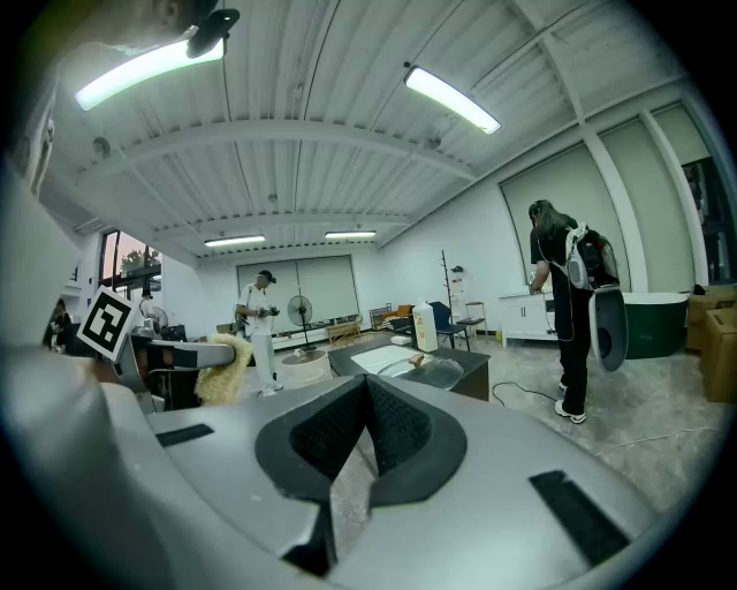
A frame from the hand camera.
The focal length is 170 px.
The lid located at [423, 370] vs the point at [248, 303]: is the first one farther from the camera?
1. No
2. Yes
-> 1
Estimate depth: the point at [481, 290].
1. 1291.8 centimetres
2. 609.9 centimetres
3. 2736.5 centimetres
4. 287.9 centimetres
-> 4
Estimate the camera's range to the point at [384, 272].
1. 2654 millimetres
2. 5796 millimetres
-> 2
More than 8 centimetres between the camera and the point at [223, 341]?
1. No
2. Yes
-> 2
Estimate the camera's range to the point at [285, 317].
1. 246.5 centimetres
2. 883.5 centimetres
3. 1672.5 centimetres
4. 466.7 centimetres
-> 4
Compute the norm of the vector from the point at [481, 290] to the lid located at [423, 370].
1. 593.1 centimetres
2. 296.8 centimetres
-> 2
